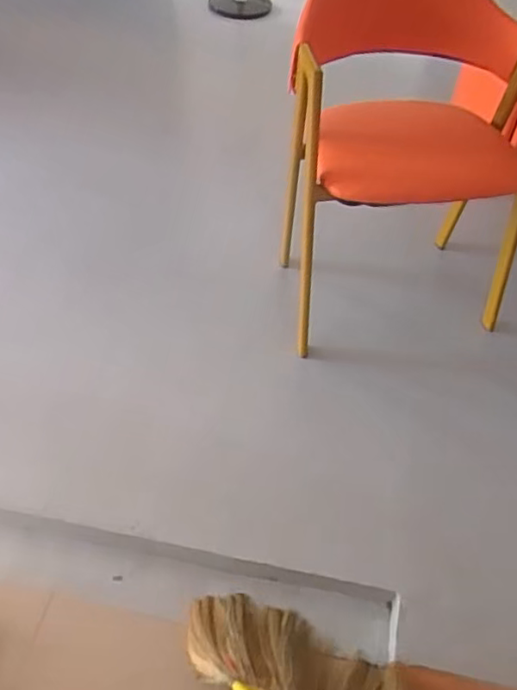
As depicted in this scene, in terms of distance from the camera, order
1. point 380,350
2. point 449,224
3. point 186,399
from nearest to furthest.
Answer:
point 380,350 → point 449,224 → point 186,399

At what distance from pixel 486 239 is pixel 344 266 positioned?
15.15 inches

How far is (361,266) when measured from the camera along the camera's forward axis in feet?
4.92

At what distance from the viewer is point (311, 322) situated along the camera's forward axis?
138.5 centimetres

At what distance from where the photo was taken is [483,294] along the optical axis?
1435 millimetres

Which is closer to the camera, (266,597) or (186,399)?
(266,597)

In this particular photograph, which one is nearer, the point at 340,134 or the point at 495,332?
the point at 340,134

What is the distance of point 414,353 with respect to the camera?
52.91 inches

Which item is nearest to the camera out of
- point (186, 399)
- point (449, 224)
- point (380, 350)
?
point (380, 350)

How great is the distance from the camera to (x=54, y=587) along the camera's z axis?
43.03 inches

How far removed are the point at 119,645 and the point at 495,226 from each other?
123.1cm

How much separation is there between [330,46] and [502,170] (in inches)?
22.88

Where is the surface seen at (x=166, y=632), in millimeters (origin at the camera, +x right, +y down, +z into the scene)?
(-151, 477, 1067)

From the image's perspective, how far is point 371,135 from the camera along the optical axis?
1109 mm

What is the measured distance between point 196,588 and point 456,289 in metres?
0.89

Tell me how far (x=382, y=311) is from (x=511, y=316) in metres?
0.30

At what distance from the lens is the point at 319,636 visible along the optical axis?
1.05 meters

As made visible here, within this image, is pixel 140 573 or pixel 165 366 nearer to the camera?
pixel 140 573

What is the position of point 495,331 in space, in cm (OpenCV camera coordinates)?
(54.9, -3.2, 136.4)

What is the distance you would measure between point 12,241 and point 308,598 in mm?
1684

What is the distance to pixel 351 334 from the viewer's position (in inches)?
54.04

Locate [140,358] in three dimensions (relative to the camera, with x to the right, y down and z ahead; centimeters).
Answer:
(-39.5, 4.0, 207.9)

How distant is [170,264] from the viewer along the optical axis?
2.10 metres
